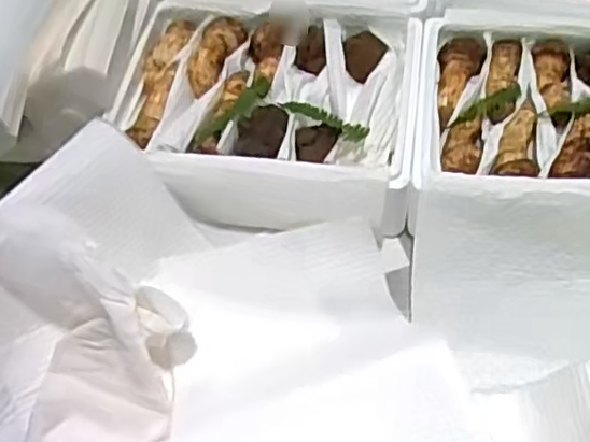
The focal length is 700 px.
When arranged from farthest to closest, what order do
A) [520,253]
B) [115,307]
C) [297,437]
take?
[520,253]
[115,307]
[297,437]

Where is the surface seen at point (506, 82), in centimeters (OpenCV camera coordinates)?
(20.8, -13.7, 67.7)

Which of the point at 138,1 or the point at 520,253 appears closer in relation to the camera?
the point at 520,253

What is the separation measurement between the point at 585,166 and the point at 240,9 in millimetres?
384

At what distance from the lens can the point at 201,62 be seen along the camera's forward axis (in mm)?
709

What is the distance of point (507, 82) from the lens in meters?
0.677

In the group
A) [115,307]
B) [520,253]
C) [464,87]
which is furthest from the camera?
[464,87]

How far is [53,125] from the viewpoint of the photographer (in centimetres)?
69.4

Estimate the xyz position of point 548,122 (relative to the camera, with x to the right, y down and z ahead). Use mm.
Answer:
(237, -93, 640)

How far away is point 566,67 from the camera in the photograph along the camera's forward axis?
0.682m

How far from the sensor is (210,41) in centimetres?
73.2

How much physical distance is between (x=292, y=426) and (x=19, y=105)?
15.51 inches

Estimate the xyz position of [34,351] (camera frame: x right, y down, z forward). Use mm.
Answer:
(-215, 108, 603)

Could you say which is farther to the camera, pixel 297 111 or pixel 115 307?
pixel 297 111

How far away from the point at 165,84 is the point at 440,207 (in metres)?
0.292

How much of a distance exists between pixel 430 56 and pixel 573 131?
0.160m

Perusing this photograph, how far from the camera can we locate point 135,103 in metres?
0.710

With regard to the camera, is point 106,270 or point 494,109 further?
point 494,109

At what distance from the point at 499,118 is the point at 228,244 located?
0.283 meters

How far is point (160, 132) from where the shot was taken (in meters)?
0.656

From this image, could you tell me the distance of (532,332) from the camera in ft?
2.106

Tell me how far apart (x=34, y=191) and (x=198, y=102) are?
0.178m

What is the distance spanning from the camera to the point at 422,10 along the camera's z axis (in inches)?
29.00
